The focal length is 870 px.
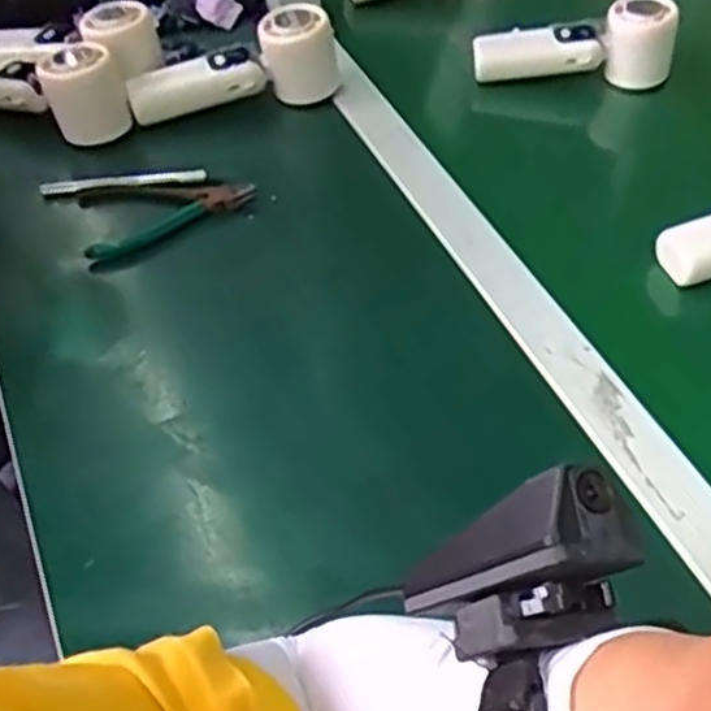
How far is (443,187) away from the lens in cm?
84.7

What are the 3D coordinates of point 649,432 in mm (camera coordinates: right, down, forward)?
(171, 46, 491)

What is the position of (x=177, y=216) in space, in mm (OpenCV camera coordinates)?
(-120, -90, 633)

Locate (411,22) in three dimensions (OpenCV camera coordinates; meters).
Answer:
(0.061, -0.331, 0.959)

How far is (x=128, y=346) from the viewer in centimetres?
53.2

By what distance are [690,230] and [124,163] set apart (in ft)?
1.392

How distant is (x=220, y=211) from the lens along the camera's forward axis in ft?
2.120

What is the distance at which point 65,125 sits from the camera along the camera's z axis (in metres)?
0.734

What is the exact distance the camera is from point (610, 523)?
21.1 centimetres

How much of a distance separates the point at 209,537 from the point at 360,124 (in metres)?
0.455

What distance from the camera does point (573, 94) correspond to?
79.0 cm

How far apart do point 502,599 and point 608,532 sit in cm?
3.2

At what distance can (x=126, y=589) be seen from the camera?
0.424 metres

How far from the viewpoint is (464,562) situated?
22.8 cm

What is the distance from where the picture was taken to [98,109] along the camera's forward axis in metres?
0.727
